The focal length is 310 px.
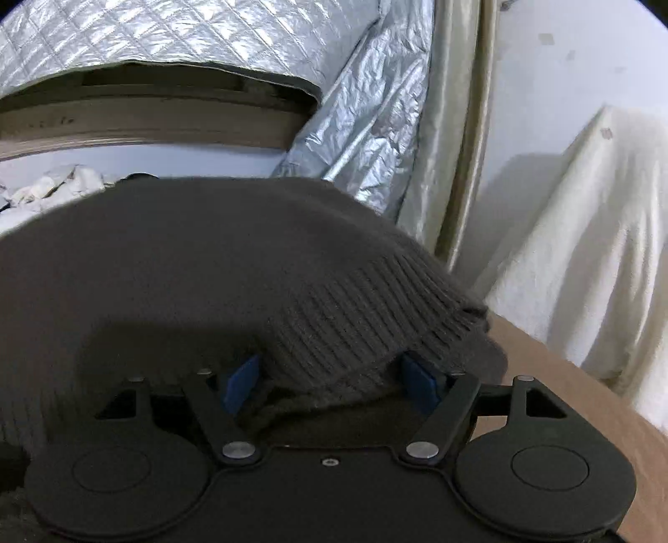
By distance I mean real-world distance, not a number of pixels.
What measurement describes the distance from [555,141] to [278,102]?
2.584 feet

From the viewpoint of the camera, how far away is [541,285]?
589 millimetres

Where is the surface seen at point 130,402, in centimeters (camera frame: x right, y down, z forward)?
(-5.8, 3.2, 7.4)

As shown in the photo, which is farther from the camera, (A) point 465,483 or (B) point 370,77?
(B) point 370,77

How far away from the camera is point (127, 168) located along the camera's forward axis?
1.973 feet

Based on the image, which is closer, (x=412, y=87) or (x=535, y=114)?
(x=535, y=114)

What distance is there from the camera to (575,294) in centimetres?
51.8

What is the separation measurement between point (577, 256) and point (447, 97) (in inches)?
23.70

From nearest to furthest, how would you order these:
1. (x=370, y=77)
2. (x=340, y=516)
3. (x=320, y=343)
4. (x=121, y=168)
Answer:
(x=340, y=516), (x=320, y=343), (x=121, y=168), (x=370, y=77)

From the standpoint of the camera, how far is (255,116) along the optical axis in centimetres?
76.1

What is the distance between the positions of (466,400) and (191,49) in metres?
0.70

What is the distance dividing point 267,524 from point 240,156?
36.06 inches

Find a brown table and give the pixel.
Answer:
(585, 397)

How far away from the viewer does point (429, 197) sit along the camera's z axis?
0.90 metres

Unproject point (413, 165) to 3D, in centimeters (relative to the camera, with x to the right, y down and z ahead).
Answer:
(28.5, -41.7, 91.9)

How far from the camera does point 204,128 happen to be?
69.3 cm

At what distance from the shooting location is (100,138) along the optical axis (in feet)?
1.69

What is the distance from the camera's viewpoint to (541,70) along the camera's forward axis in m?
0.59
